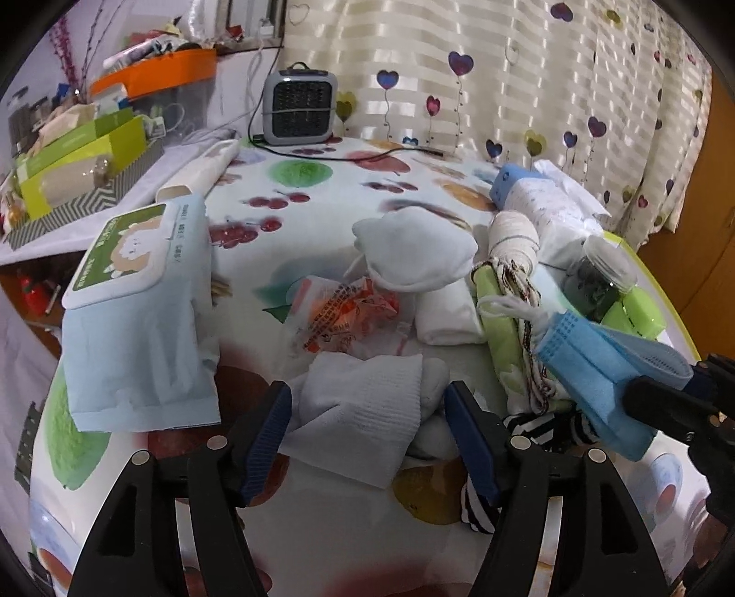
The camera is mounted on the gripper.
**Question:** Find the depth of the spot at <438, 212>. Answer in millimetres. Roughly is fine.
**Answer:** 290

**Question:** Which object, the spot at <428, 239> or the spot at <211, 234>, has more distance to the camera?
**Answer:** spot at <211, 234>

**Question:** Looking at this photo, is the spot at <581, 384> or the spot at <322, 312> farther from where the picture was taken?
**Answer:** spot at <322, 312>

**Question:** Tell me the distance from the viewpoint to the spot at <433, 295>. Answer in millimetres. Roughly is fine.
**Answer:** 175

**Question:** From where this photo was taken, how far away is the spot at <542, 296>? Answer in millimetres. Roughly is fine.
**Answer:** 225

**Question:** Between the spot at <542, 296> and the spot at <581, 384>, what's the distance? Answer in millimetres. Roughly is fine.
**Answer:** 164

**Question:** Tell me the distance between the spot at <322, 312> and the spot at <428, 239>. Answer in millimetres. Roughly is fine.
**Answer:** 70

**Question:** Determine the distance from the spot at <438, 212> to the spot at <433, 295>. Answer in millimetres. Roughly is fine.
**Answer:** 156

